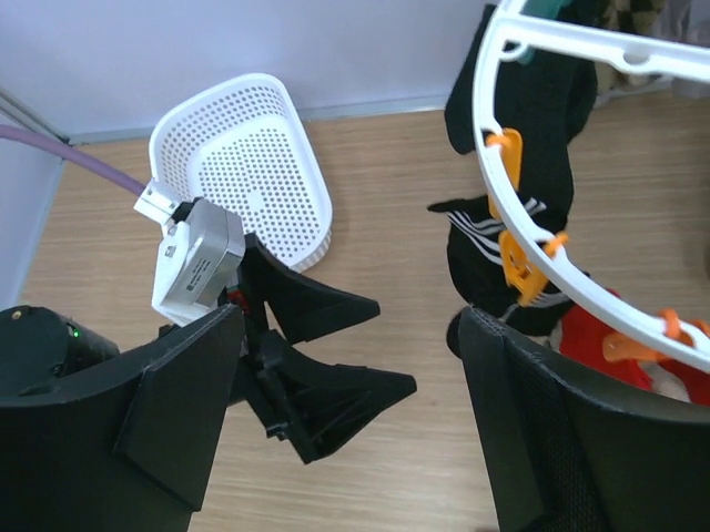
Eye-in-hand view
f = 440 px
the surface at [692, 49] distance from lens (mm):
192
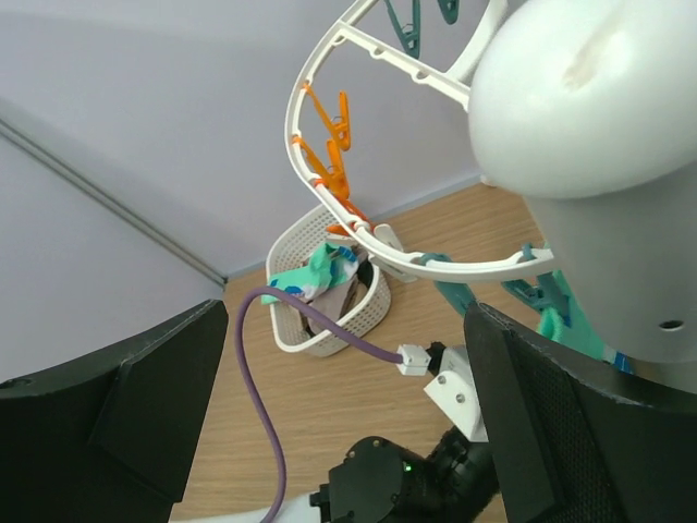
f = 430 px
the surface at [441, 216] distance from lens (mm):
839
